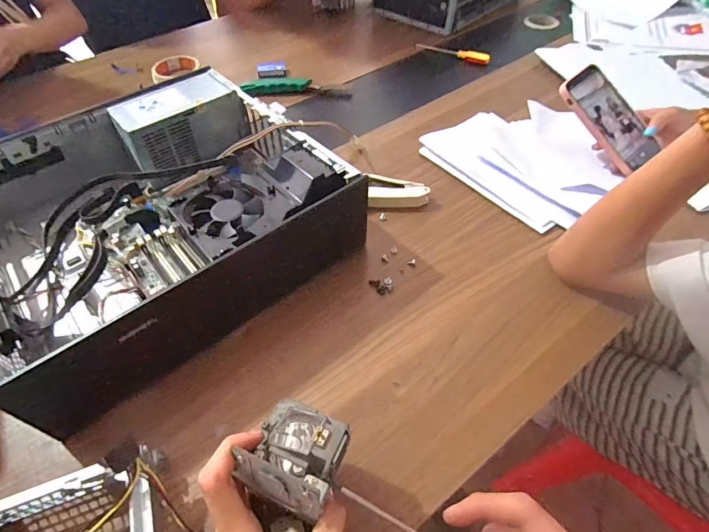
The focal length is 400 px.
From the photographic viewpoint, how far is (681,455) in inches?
21.97

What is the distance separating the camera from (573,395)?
69.4 centimetres

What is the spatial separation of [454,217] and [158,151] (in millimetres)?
387

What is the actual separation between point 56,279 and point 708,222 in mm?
782

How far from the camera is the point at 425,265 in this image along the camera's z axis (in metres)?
0.472

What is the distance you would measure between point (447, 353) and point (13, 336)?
1.330ft

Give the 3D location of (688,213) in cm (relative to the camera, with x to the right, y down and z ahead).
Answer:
(40.8, -6.4, 53.0)

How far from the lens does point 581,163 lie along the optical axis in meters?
0.587

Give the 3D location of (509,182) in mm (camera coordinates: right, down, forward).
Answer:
(205, -110, 561)

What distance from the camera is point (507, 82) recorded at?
770 mm

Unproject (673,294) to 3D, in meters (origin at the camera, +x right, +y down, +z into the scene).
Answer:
(0.293, 0.027, 0.394)

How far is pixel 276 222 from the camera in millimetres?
405

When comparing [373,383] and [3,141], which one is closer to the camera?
[373,383]

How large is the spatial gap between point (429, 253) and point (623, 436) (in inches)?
17.16

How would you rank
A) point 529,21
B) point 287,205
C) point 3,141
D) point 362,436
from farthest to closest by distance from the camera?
point 529,21 > point 3,141 > point 287,205 > point 362,436

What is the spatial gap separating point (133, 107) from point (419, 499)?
55.2 centimetres

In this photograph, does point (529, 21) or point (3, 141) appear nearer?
point (3, 141)

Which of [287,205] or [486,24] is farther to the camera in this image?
[486,24]

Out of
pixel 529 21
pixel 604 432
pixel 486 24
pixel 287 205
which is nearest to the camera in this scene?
pixel 287 205

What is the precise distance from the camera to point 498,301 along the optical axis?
44.3 cm

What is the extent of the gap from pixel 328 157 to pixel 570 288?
11.80 inches

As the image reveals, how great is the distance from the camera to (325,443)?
25.6 cm

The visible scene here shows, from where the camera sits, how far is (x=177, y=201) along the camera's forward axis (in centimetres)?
42.6
